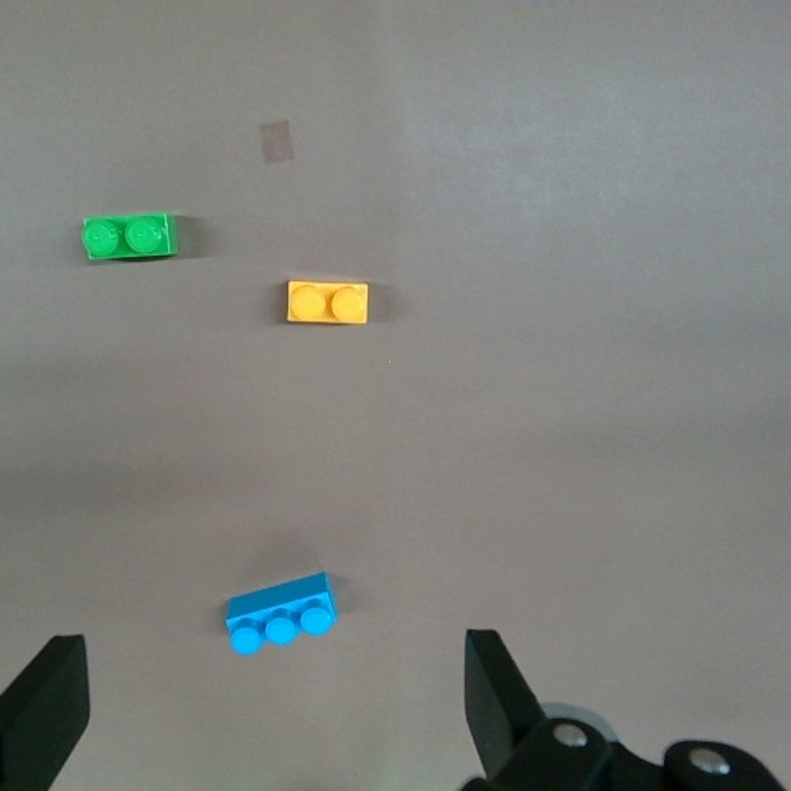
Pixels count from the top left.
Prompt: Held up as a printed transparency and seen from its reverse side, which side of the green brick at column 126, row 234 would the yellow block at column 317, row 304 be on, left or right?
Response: left

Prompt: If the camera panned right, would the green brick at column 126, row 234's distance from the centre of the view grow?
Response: yes

